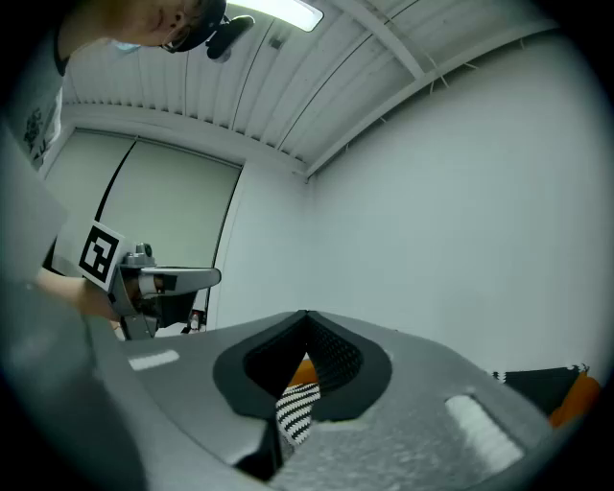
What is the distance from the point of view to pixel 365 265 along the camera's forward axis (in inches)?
42.86

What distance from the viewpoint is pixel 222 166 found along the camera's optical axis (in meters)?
1.582

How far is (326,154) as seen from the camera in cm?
165.0

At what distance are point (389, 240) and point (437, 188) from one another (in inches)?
18.80

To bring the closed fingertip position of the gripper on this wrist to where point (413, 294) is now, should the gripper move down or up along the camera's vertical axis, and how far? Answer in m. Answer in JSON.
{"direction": "down", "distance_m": 0.257}

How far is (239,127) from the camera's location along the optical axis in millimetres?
1448

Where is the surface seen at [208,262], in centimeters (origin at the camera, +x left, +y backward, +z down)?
(106.8, -137.8, 20.2)

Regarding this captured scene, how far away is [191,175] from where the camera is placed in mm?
1374

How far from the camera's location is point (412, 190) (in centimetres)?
87.2

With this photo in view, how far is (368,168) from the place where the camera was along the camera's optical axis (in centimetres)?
125.1

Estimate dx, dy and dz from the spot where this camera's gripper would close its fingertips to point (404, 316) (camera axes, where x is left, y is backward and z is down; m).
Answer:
(-0.597, -0.632, 0.398)

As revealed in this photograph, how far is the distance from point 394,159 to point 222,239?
1809mm

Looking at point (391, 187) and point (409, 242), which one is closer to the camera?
point (409, 242)

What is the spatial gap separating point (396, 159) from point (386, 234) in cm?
65.9

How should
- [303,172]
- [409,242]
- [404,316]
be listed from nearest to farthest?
[404,316], [409,242], [303,172]

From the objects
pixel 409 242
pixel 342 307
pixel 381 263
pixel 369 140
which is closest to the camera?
pixel 409 242

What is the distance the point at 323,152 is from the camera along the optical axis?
66.23 inches

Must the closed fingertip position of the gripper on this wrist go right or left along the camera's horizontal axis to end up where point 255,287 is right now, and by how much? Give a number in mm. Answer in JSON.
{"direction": "left", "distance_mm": 563}

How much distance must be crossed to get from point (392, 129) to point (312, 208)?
1.302 meters

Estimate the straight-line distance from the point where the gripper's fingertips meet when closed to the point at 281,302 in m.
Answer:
1.647

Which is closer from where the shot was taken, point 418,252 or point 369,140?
point 418,252

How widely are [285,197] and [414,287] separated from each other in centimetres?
171.9

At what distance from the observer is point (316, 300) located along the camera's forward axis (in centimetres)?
145.9

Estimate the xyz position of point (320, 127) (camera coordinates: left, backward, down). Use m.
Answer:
(-0.151, -1.436, -1.372)

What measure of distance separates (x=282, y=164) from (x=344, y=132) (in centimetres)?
91.0

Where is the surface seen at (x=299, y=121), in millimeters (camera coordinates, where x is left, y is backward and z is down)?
(95, -1387, -1416)

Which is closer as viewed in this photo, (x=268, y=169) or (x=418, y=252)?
(x=418, y=252)
